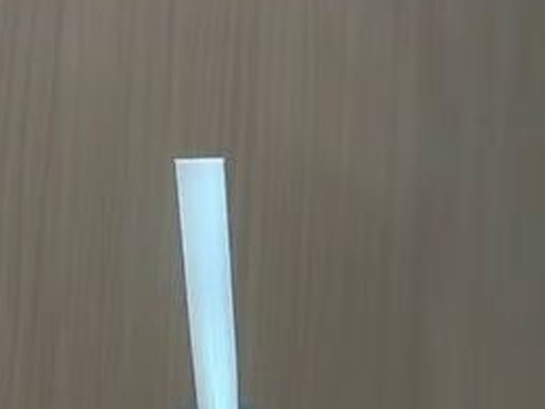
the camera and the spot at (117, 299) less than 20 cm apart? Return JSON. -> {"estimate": false}
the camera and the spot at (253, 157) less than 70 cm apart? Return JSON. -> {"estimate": true}
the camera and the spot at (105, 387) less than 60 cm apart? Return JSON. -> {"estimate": true}
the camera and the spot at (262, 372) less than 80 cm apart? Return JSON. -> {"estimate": true}
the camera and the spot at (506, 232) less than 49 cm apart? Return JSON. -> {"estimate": false}
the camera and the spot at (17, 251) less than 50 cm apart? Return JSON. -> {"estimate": true}
